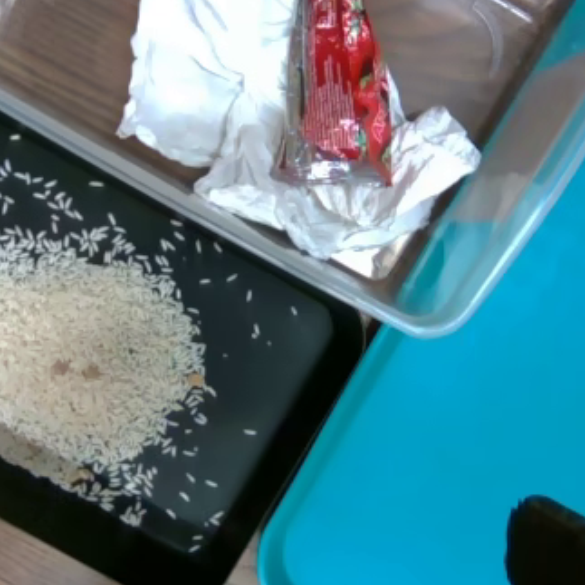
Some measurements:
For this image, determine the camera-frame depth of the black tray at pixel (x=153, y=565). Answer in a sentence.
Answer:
The black tray at pixel (x=153, y=565) is at a depth of 33.2 centimetres.
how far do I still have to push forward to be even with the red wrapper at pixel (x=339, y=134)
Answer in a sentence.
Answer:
Measured along the approach axis, the fingertips are short of the red wrapper at pixel (x=339, y=134) by 19.4 centimetres.
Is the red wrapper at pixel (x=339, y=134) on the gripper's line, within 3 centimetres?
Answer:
Nope.
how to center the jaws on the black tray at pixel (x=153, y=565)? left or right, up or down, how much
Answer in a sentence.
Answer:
Relative to where the gripper currently aims, the black tray at pixel (x=153, y=565) lies 4.4 centimetres left and 20.3 centimetres down.
